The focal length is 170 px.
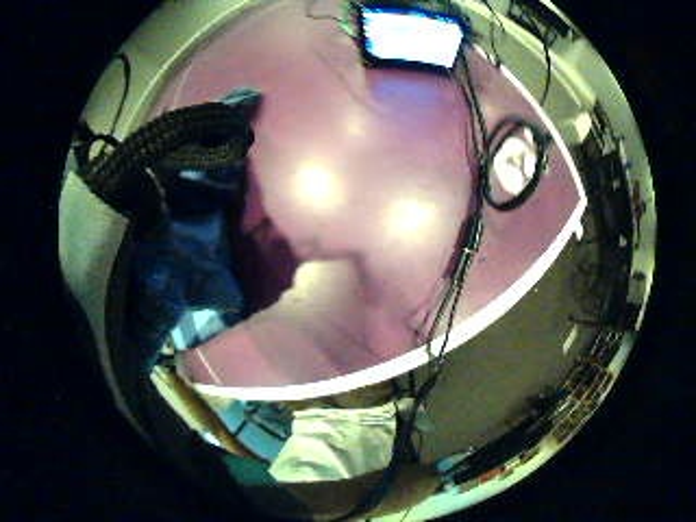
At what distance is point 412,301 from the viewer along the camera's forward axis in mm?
159

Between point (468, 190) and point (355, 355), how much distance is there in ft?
0.723

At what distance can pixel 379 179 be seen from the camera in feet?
0.518

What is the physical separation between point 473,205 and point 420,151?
0.082 meters

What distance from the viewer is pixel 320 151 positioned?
15.8 cm

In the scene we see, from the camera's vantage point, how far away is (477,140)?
15.4 cm

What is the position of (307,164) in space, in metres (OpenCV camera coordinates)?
(-0.044, -0.074, 0.158)

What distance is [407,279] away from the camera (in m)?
0.159

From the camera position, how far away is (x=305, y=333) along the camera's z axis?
16.2 cm

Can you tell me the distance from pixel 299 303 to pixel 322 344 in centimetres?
5.4

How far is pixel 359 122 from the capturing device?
0.156 metres

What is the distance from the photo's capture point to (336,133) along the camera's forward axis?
0.157 m

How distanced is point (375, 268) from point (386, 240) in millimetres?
29

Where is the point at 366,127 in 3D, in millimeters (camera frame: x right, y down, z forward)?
(16, -117, 156)

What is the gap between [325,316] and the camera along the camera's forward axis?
16.1cm

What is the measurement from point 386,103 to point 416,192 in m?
0.111

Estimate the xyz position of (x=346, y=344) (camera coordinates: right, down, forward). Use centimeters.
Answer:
(-0.5, 11.5, 16.2)

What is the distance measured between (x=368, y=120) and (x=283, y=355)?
0.926ft
